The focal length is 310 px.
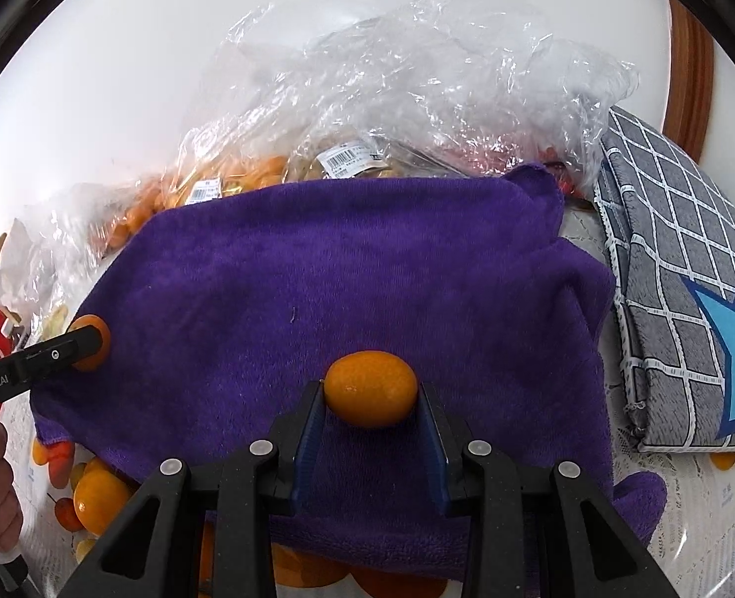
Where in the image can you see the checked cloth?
[676, 281]

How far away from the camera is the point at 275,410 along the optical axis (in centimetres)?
13.1

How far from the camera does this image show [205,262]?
0.726ft

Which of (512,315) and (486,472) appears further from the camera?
(512,315)

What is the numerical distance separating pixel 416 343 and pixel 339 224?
112 mm

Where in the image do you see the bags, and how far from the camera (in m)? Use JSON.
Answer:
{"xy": [414, 99], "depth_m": 0.232}

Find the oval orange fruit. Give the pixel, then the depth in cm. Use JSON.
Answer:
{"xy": [372, 397], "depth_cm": 10.3}

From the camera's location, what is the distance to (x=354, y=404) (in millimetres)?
104

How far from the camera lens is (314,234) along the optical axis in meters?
0.219

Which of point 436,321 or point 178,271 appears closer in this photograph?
point 436,321

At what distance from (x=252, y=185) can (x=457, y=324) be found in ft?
0.734

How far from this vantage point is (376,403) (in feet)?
0.338

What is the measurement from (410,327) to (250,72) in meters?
0.322

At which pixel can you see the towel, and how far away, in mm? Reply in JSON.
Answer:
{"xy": [340, 281], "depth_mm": 184}

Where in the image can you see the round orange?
[93,362]

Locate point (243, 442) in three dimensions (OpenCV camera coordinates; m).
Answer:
(-0.058, 0.066, 0.122)

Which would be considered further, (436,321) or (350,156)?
(350,156)

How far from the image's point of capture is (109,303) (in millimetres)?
188

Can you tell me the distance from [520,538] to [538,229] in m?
0.154

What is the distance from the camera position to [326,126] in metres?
0.257

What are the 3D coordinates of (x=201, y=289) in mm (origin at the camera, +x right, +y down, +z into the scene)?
(-121, -8, 200)

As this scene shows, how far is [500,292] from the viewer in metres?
0.147
